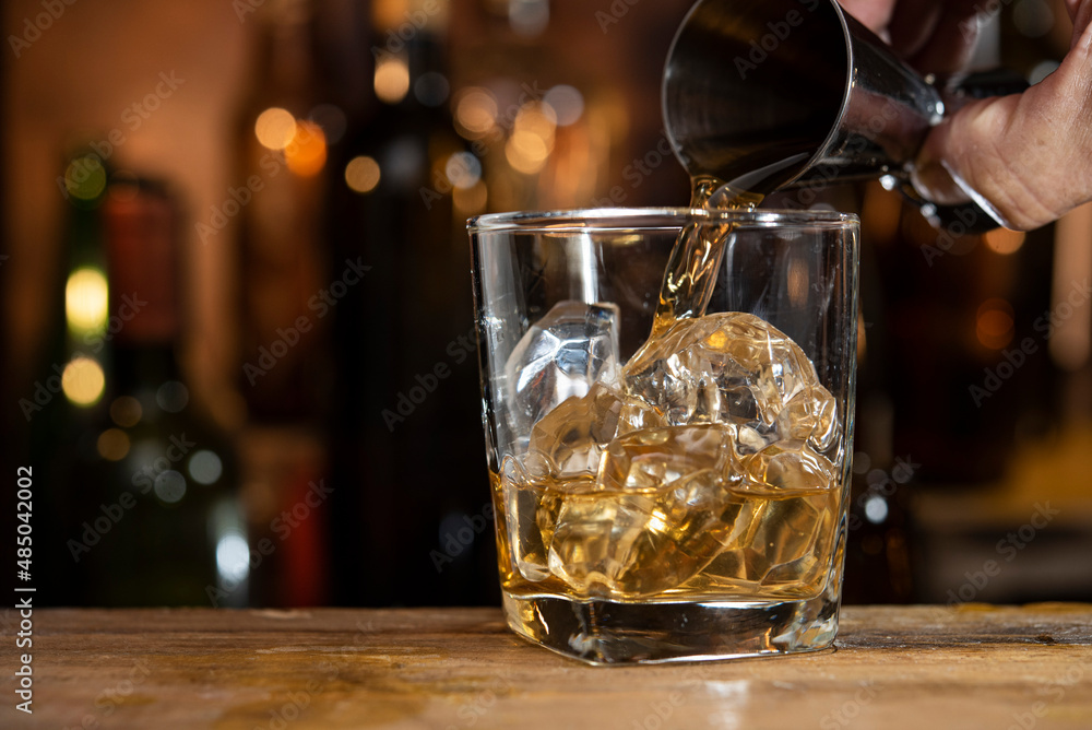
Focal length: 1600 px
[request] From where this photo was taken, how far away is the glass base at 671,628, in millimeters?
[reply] Along the camera's viewing axis, the glass base at 671,628 is 325 millimeters out.
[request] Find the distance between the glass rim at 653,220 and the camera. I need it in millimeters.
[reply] Seen from the camera, the glass rim at 653,220 lies at a depth of 336 millimeters.
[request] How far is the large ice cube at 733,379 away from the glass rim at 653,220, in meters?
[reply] In the real scene, the large ice cube at 733,379 and the glass rim at 653,220 are separated by 0.038 meters, point to point.
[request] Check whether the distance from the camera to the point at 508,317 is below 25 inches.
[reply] yes
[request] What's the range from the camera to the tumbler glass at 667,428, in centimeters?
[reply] Seen from the camera, the tumbler glass at 667,428 lies at a depth of 32.5 centimeters.
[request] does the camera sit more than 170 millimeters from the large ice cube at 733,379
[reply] yes
